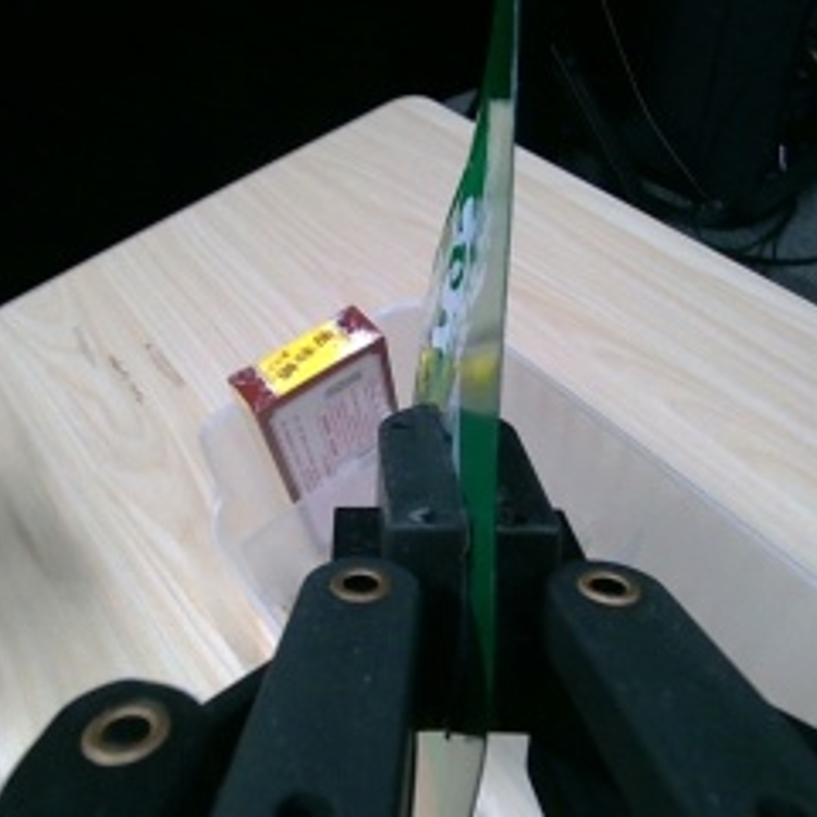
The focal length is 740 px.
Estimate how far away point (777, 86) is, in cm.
119.6
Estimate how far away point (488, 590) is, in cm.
7.3
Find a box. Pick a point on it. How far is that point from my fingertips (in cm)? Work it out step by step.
Where the fingertips would meet: at (425, 451), depth ≈ 11.2 cm
Box: at (314, 393), depth ≈ 28.6 cm
Ahead = object depth - fingertip depth = 28.6 - 11.2 = 17.4 cm
Right of the fingertips ≈ -2.9 cm
Down from the fingertips ≈ -1.2 cm
Distance = √(ahead² + right² + down²) = √(17.4² + (-2.9)² + (-1.2)²) = 17.7 cm
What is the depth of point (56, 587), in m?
0.384
